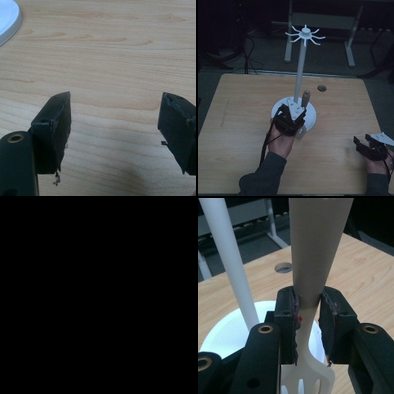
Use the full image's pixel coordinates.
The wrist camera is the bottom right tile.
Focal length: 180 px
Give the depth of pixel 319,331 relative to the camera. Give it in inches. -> The camera is 12.0 inches from pixel 319,331.
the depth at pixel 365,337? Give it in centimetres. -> Depth: 6.9 centimetres.
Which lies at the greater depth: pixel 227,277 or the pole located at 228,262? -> Pixel 227,277, it's more distant.
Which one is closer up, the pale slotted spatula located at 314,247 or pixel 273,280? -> The pale slotted spatula located at 314,247 is closest.
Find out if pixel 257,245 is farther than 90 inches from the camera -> nope
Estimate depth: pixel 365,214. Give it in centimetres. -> 148.4 centimetres.
